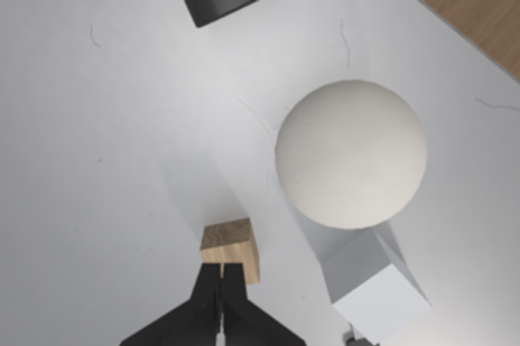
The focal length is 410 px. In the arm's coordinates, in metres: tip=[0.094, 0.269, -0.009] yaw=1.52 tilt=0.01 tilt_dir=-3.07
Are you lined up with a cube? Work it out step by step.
Cube: at (232, 246)
Where the gripper would land: (231, 200)
Offset right in the image ≈ 0.001 m
Offset up in the image ≈ -0.015 m
Image right, in the arm's axes = (cos(yaw), sin(yaw)) = (cos(1.52), sin(1.52)) = (0.051, 0.999)
Image up, in the arm's axes = (-sin(yaw), cos(yaw)) = (-0.999, 0.051)
Move = offset right × image right + offset up × image up = 0.001 × (0.051, 0.999) + (-0.015) × (-0.999, 0.051) = (0.015, 0.000) m
New position = tip + move = (0.094, 0.269) + (0.015, 0.000) = (0.109, 0.269) m
Length of the move = √(0.015² + 0.000²) = 0.015 m
Lined up (within 0.02 m)? 0.015 < 0.02, so yes
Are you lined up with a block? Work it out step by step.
Block: at (373, 288)
Where the gripper would land: (231, 200)
Offset right in the image ≈ 0.074 m
Offset up in the image ≈ -0.032 m
Image right, in the arm's axes = (cos(yaw), sin(yaw)) = (cos(1.52), sin(1.52)) = (0.051, 0.999)
Image up, in the arm's axes = (-sin(yaw), cos(yaw)) = (-0.999, 0.051)
Move = offset right × image right + offset up × image up = 0.074 × (0.051, 0.999) + (-0.032) × (-0.999, 0.051) = (0.036, 0.072) m
New position = tip + move = (0.094, 0.269) + (0.036, 0.072) = (0.130, 0.341) m
Length of the move = √(0.036² + 0.072²) = 0.080 m
Lined up (within 0.02 m)? 0.080 ≥ 0.02, so no
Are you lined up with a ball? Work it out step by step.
Ball: at (351, 153)
Where the gripper would land: (231, 200)
Offset right in the image ≈ 0.049 m
Offset up in the image ≈ 0.049 m
Image right, in the arm's axes = (cos(yaw), sin(yaw)) = (cos(1.52), sin(1.52)) = (0.051, 0.999)
Image up, in the arm's axes = (-sin(yaw), cos(yaw)) = (-0.999, 0.051)
Move = offset right × image right + offset up × image up = 0.049 × (0.051, 0.999) + 0.049 × (-0.999, 0.051) = (-0.046, 0.051) m
New position = tip + move = (0.094, 0.269) + (-0.046, 0.051) = (0.048, 0.320) m
Length of the move = √((-0.046)² + 0.051²) = 0.069 m
Lined up (within 0.02 m)? 0.069 ≥ 0.02, so no
